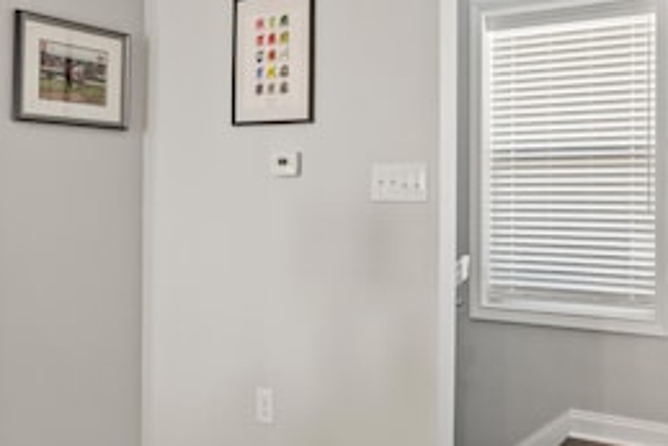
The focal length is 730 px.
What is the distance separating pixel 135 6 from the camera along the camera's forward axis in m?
3.03

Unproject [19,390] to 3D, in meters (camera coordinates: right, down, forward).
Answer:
(-1.02, 0.55, 2.75)

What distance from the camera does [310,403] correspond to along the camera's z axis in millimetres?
2639

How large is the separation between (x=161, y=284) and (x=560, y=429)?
191 cm

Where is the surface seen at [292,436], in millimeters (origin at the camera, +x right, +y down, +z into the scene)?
(-117, 746, 2686)

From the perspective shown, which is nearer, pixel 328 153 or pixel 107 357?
pixel 328 153

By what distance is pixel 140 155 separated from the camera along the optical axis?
3086 mm

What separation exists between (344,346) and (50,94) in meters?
1.36

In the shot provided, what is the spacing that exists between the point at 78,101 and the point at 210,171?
0.52 meters

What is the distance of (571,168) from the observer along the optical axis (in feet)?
10.9

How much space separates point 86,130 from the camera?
2.88m

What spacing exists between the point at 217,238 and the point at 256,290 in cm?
27

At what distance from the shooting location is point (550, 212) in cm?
340

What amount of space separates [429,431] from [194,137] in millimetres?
1424

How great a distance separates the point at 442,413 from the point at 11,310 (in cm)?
148

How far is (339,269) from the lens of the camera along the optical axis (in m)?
2.55

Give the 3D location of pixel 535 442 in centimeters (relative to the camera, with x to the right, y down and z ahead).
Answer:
(98, 104, 343)

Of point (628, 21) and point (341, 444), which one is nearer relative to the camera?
point (341, 444)

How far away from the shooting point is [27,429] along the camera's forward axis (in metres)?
2.78

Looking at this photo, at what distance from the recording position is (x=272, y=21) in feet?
8.67

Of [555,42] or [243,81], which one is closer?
[243,81]
